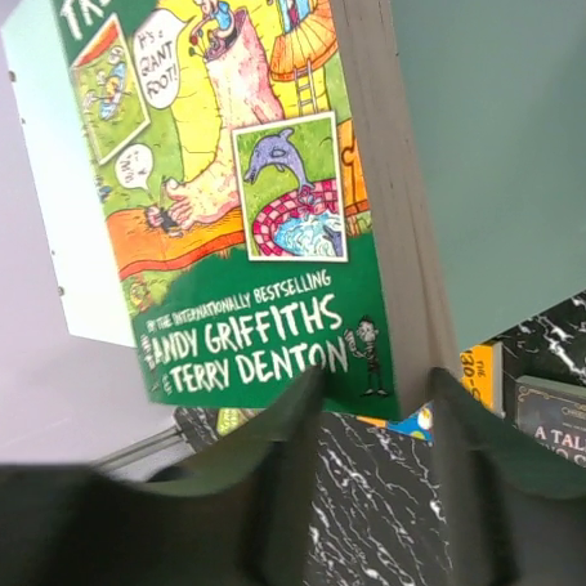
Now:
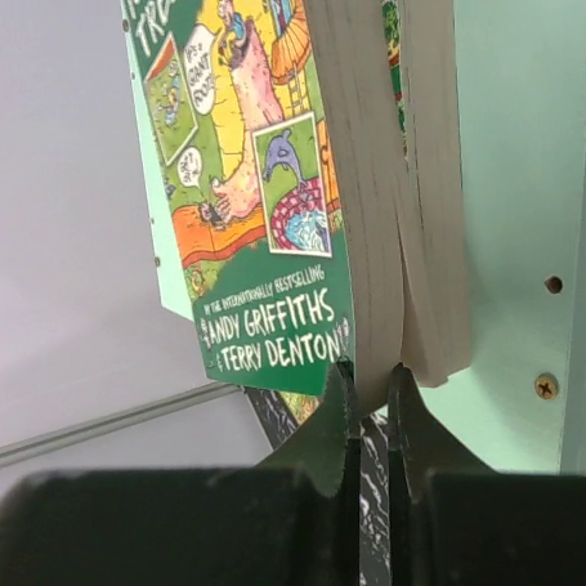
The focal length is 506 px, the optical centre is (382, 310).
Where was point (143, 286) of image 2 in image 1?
[64, 336]
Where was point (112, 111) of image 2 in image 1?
[12, 161]
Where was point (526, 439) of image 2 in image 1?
hidden
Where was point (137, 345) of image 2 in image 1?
[64, 401]
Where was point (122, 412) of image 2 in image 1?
hidden
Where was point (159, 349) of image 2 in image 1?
[89, 403]
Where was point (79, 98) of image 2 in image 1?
out of view
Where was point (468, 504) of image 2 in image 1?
on the gripper
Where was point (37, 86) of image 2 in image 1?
out of view
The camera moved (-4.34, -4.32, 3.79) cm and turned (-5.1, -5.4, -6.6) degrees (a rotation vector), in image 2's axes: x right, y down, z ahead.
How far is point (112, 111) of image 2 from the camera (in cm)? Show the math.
Match in image 1: (12, 161)
Lens distortion: too large to triangulate
Estimated depth ≈ 46.5 cm
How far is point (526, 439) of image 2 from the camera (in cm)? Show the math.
Match in image 1: hidden, so can't triangulate
Estimated depth ≈ 16.1 cm
